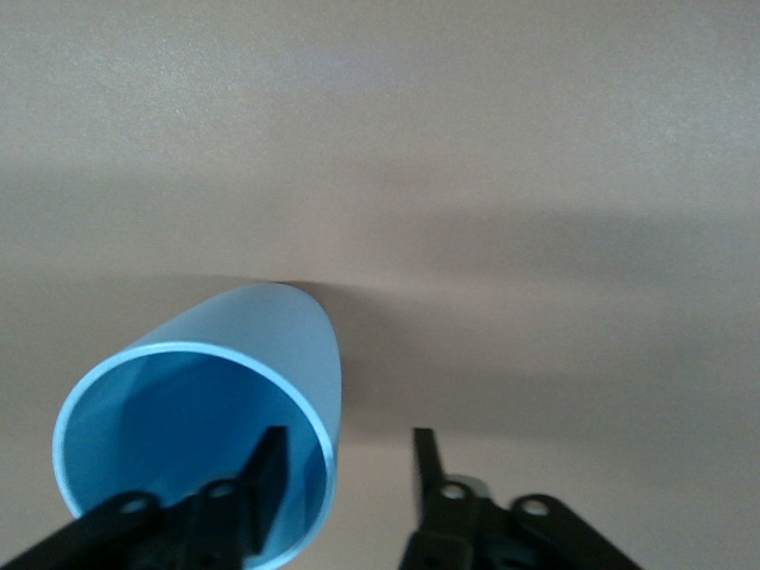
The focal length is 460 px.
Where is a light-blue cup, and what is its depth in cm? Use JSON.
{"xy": [168, 418], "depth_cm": 17.3}
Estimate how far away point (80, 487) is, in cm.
13.0
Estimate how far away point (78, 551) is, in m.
0.093
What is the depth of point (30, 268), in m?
0.219
